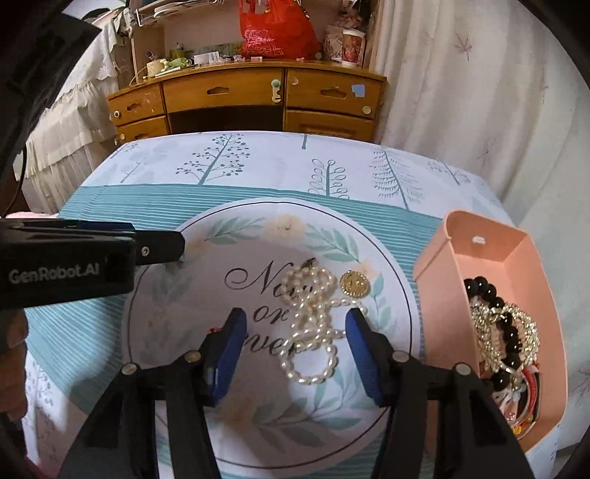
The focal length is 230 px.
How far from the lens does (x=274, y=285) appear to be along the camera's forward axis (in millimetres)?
143

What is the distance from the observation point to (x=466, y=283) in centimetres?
12.5

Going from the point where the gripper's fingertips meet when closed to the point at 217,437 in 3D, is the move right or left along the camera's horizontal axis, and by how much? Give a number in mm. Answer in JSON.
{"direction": "left", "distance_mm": 43}

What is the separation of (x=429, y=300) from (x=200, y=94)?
2.989 ft

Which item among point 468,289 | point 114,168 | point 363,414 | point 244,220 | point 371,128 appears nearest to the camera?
point 363,414

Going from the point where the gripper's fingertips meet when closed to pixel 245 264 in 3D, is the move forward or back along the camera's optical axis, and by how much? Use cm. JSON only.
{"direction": "forward", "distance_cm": 2.2}

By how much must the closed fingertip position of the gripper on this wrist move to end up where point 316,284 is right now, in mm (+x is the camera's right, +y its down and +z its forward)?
(12, -17, 14)

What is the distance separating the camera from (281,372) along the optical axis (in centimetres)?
11.0

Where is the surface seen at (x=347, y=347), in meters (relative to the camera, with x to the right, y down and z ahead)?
(0.030, 0.054, 0.120)

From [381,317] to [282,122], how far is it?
802mm

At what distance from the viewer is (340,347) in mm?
120

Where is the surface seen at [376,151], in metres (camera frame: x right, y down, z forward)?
(0.108, -0.138, 0.269)

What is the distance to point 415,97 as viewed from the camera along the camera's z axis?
1.379 feet

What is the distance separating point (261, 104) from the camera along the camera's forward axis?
2.199ft

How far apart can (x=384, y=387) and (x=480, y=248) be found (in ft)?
0.558

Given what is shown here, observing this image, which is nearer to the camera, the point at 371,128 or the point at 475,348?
the point at 475,348

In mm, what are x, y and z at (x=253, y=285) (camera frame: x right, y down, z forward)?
(-27, 20, 142)

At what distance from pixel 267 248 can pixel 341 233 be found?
5.9cm

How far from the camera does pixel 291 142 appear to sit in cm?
26.5

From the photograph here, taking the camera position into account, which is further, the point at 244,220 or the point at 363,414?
the point at 244,220

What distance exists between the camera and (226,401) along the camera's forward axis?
0.098 metres

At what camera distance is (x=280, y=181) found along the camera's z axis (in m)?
0.210

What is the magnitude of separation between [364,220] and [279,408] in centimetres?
15.6

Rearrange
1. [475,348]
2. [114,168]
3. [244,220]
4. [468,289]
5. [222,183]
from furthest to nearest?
[114,168] > [222,183] > [244,220] > [468,289] > [475,348]

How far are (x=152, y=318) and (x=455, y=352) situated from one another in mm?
180

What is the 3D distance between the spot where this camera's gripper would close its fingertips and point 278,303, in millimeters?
15
